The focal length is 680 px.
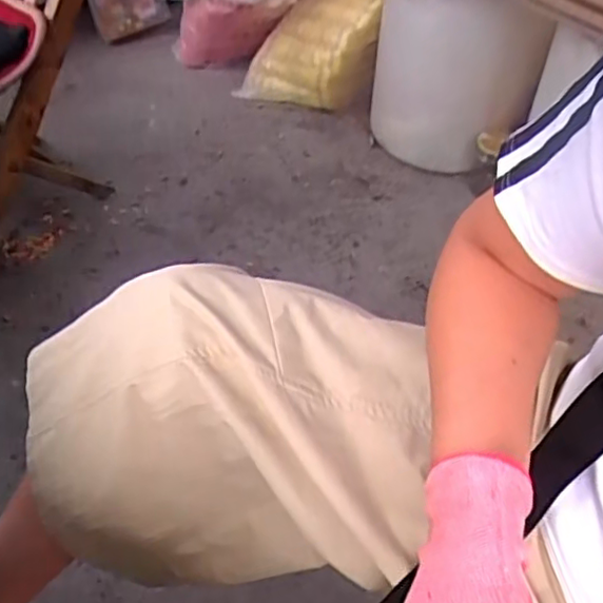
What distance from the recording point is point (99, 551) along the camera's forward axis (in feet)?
1.901

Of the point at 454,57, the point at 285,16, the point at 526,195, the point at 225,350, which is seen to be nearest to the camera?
the point at 526,195

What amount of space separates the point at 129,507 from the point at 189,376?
0.480 ft

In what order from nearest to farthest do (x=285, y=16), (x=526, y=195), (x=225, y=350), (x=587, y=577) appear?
(x=526, y=195) < (x=587, y=577) < (x=225, y=350) < (x=285, y=16)

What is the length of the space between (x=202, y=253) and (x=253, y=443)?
0.783 meters

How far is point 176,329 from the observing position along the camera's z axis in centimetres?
49.1

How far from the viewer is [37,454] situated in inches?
22.05

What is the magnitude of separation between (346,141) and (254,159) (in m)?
0.208

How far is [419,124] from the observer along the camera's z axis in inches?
52.01

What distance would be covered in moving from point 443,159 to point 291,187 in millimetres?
306

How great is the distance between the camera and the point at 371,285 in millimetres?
1223

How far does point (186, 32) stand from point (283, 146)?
0.320m

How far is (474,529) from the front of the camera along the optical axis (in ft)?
0.941

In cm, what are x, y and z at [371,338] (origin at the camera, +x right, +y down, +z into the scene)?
(5.2, 2.8, 50.8)

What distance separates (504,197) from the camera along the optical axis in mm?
362

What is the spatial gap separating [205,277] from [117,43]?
4.020ft

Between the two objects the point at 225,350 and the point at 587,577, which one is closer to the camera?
the point at 587,577

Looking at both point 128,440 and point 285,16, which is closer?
point 128,440

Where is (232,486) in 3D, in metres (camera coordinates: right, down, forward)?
(-0.058, 0.156, 0.571)

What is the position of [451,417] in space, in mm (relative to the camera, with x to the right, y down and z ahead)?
(74, 58, 339)

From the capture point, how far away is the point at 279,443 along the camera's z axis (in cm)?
49.9

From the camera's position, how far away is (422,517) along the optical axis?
456 millimetres

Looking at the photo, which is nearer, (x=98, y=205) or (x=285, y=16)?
(x=98, y=205)
